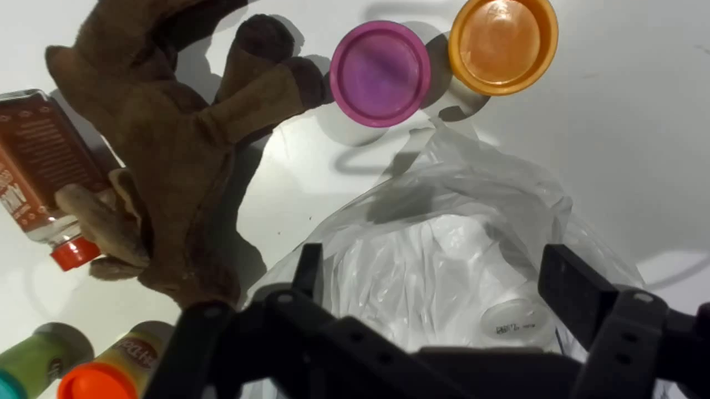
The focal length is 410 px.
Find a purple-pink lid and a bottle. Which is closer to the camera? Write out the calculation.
Purple-pink lid: at (380, 68), depth: about 20.2 cm
Bottle: at (45, 155), depth: about 24.1 cm
Depths: 20.2 < 24.1
Closer: purple-pink lid
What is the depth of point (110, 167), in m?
0.28
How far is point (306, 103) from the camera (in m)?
0.23
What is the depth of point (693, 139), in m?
0.25
